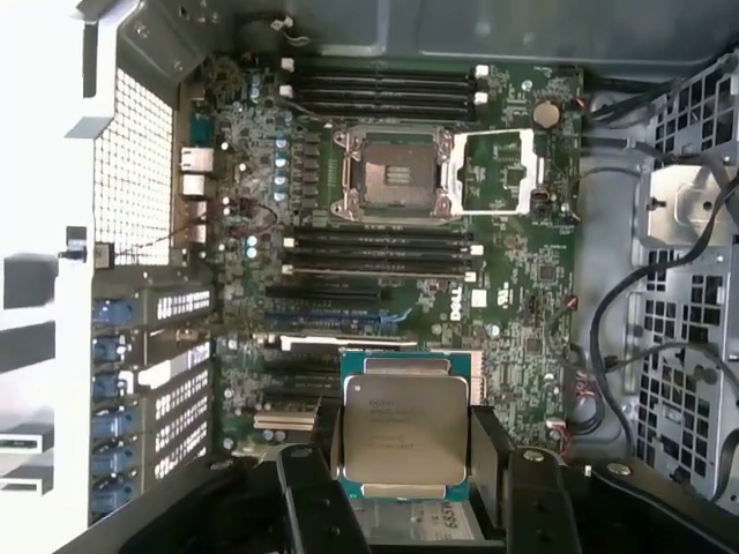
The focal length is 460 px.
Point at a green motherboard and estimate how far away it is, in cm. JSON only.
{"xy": [396, 195], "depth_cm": 36.0}
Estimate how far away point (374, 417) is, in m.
0.16
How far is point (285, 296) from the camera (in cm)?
36.1
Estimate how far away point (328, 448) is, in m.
0.12
